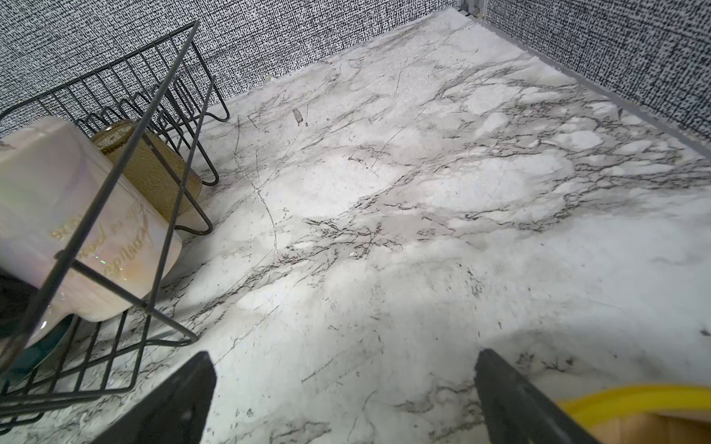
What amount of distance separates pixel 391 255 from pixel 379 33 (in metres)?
0.459

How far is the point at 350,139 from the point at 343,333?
0.212 metres

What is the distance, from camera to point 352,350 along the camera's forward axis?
0.180 metres

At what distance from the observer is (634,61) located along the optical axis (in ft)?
0.965

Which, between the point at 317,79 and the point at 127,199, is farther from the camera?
the point at 317,79

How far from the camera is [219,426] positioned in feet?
0.565

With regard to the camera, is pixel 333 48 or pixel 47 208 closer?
pixel 47 208

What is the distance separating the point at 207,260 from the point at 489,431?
258 mm

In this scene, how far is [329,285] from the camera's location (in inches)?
8.37

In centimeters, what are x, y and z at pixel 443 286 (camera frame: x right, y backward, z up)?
(6.2, -19.1, -4.2)

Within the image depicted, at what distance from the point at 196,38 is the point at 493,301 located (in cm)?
56.7

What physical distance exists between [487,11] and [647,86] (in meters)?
0.293

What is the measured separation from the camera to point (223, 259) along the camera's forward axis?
0.844ft

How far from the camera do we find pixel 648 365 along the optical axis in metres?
0.142

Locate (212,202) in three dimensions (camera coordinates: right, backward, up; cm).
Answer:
(-17.5, -31.6, 2.2)

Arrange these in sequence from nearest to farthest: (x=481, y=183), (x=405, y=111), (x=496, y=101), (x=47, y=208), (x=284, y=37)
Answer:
(x=47, y=208), (x=481, y=183), (x=496, y=101), (x=405, y=111), (x=284, y=37)

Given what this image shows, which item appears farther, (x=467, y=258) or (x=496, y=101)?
(x=496, y=101)

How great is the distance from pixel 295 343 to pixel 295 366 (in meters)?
0.015

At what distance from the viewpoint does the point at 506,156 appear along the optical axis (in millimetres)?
244

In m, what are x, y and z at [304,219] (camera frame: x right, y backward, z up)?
(-0.051, -0.261, 0.002)

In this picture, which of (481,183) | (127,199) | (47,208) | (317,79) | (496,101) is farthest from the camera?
(317,79)

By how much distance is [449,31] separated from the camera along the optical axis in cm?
41.5

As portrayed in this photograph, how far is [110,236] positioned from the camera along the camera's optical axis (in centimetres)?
17.4
